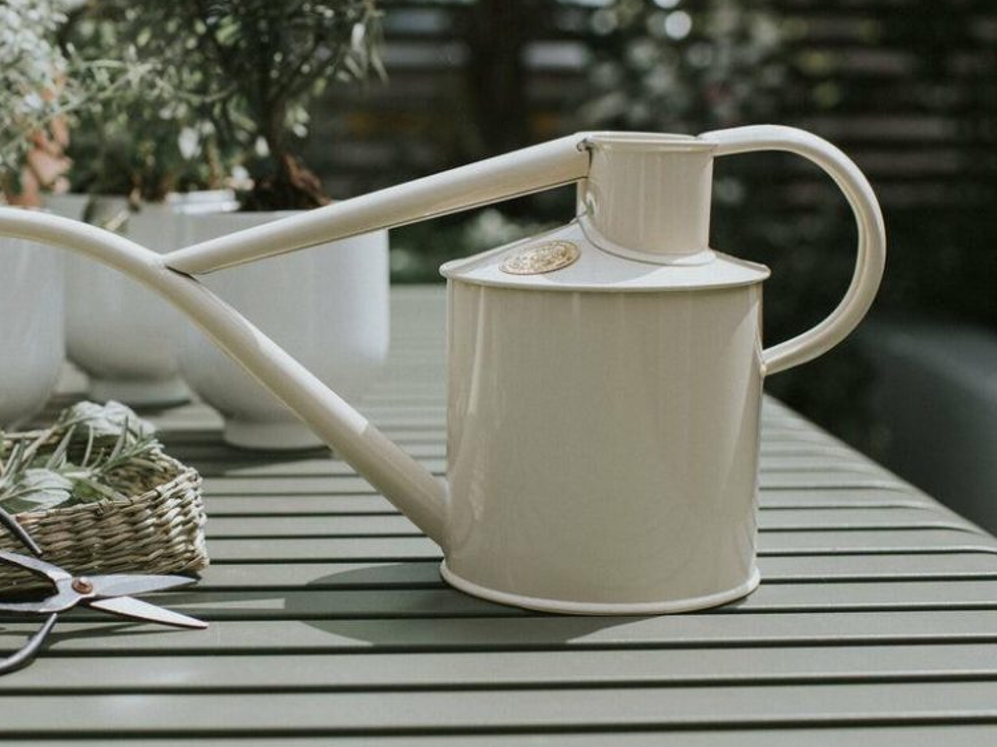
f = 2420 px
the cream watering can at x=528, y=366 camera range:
796 millimetres
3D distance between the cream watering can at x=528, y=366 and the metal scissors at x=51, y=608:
176 millimetres
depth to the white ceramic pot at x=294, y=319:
1060 millimetres
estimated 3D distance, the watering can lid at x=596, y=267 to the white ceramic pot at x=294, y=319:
279 millimetres
